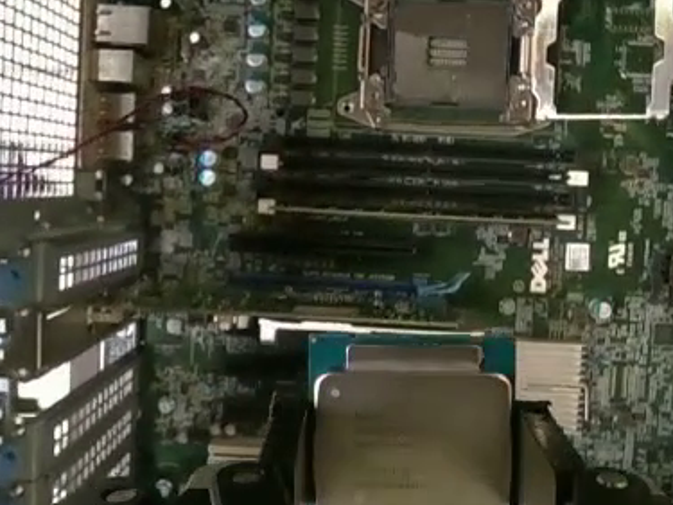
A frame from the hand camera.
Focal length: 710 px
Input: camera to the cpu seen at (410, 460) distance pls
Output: The camera is 15.8 cm from the cpu seen at (410, 460).
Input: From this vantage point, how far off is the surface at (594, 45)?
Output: Approximately 33.3 cm.
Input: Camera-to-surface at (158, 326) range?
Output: 35.5 cm.
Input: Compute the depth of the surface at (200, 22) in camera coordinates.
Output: 33.9 cm or so.
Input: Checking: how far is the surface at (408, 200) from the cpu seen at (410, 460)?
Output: Best guess: 19.8 cm.
